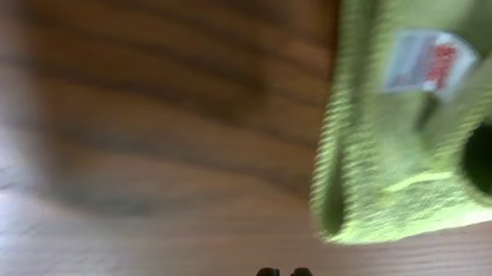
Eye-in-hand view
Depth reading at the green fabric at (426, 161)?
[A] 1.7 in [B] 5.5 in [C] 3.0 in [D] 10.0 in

B

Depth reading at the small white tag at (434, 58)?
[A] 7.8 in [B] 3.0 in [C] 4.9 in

C

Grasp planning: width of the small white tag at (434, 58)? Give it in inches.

0.7 in

